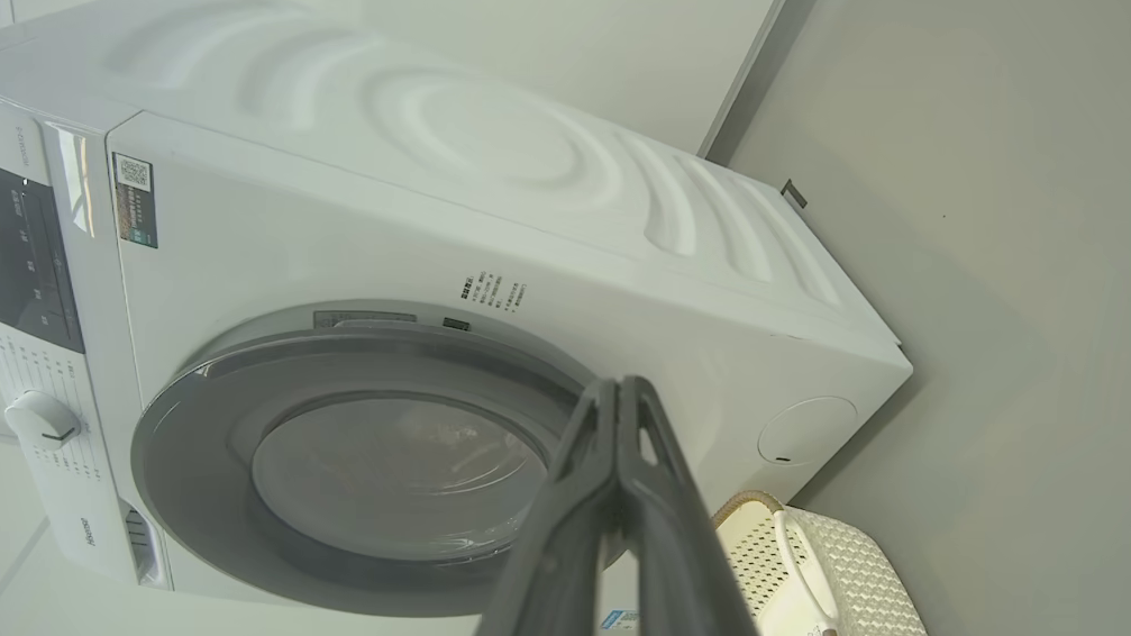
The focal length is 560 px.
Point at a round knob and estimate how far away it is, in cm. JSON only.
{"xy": [44, 421], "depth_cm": 45.0}
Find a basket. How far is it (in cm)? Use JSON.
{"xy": [832, 609], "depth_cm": 46.2}
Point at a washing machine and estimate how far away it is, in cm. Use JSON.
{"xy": [324, 253], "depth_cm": 39.5}
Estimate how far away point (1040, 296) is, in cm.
49.3
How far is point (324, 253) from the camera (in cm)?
39.5
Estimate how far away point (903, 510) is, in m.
0.566
